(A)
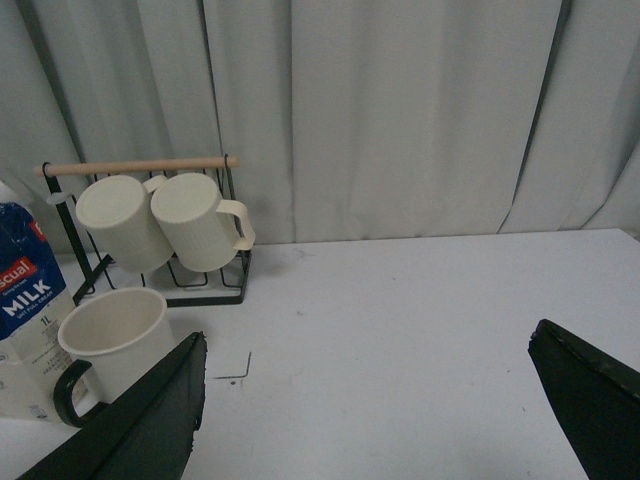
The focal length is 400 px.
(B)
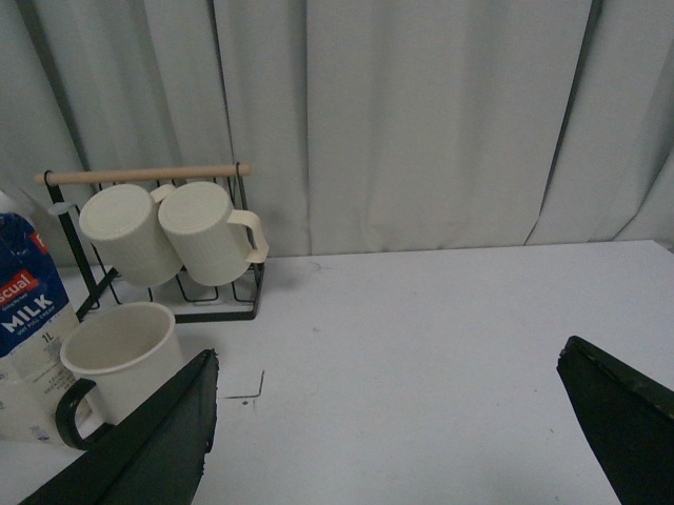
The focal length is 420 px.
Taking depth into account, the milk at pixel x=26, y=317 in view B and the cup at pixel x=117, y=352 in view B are 10 cm apart.
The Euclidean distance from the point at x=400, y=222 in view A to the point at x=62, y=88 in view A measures 50 cm.
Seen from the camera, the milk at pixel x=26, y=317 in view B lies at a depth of 33 cm.
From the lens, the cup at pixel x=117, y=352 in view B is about 41 cm away.
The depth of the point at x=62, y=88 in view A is 50 cm.
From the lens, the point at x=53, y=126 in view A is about 51 cm away.
